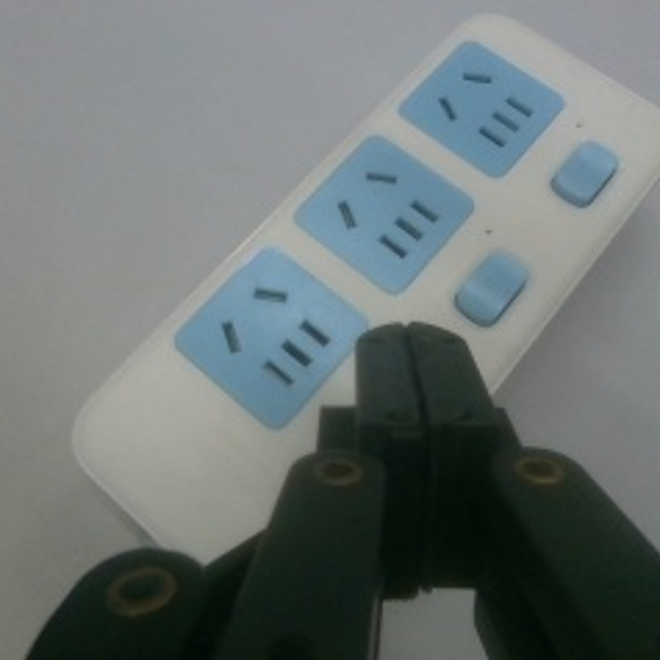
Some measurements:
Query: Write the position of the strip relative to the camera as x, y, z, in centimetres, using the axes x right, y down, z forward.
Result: [0.6, -1.7, 14.8]
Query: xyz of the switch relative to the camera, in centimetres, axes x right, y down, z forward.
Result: [3.4, -1.1, 14.4]
